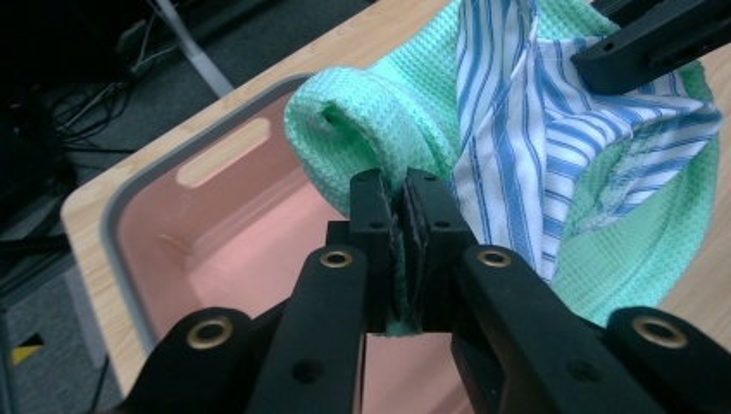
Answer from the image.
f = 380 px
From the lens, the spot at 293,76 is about 29.0 centimetres away.
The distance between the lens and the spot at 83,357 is 98.7 centimetres.
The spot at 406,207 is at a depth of 10.0 centimetres.
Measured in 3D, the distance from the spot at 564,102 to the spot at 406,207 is 7.5 centimetres.
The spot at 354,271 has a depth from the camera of 7.0 centimetres.
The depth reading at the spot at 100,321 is 31.0 centimetres.
